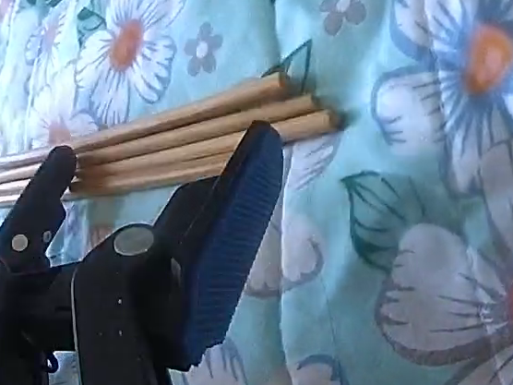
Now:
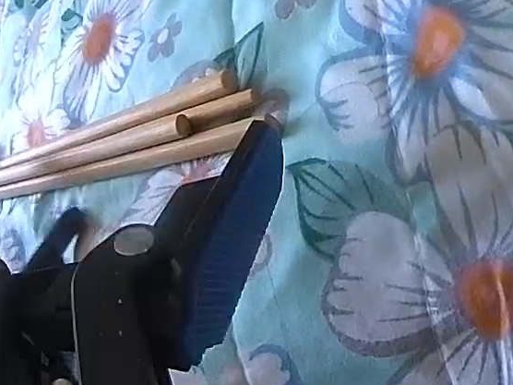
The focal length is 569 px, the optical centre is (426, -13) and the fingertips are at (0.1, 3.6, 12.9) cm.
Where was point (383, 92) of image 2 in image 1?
[436, 108]
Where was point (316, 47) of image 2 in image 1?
[367, 63]
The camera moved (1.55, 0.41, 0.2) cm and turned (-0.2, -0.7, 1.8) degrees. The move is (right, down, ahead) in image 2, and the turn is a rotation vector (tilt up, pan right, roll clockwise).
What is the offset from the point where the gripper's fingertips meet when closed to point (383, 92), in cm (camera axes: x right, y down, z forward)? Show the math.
Same point in image 1: (436, 108)
Lens distortion: small
With the camera's turn undone = (436, 108) rotated by (0.2, 0.7, -1.8) degrees = (447, 105)
Shift in x = 447 - 383 = 64 px
Pixels from centre = 447 - 426 = 21 px
Depth = (focal length * move right - pixels from centre * move ahead) / shift = (569 * 1.55 - 21 * 0.2) / 64 = (881.95 - 4.2) / 64 = 877.75 / 64 = 13.7 cm
Right of the camera = (x - centre x) * depth / focal length = (383 - 426) * 13.7 / 569 = -1.0 cm
Down from the camera = (y - centre y) * depth / focal length = (92 - (-13)) * 13.7 / 569 = 2.5 cm
Offset = (right, down, depth) - fingertips = (-1.0, 2.5, 13.7) - (0.1, 3.6, 12.9) = (-1.1, -1.1, 0.8) cm
If I closed now, would that point be between the fingertips? maybe
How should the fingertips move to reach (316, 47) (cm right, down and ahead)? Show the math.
Same point in image 1: (367, 63)
Lens distortion: small
With the camera's turn undone = (367, 63) rotated by (0.2, 0.7, -1.8) degrees = (376, 63)
Shift in x = 376 - 316 = 60 px
Pixels from centre = 376 - 426 = -50 px
Depth = (focal length * move right - pixels from centre * move ahead) / shift = (569 * 1.55 - (-50) * 0.2) / 60 = (881.95 - (-10)) / 60 = 891.95 / 60 = 14.9 cm
Right of the camera = (x - centre x) * depth / focal length = (316 - 426) * 14.9 / 569 = -2.9 cm
Down from the camera = (y - centre y) * depth / focal length = (47 - (-13)) * 14.9 / 569 = 1.6 cm
Offset = (right, down, depth) - fingertips = (-2.9, 1.6, 14.9) - (0.1, 3.6, 12.9) = (-3.0, -2.0, 2.0) cm
If I closed now, would that point be between the fingertips? no
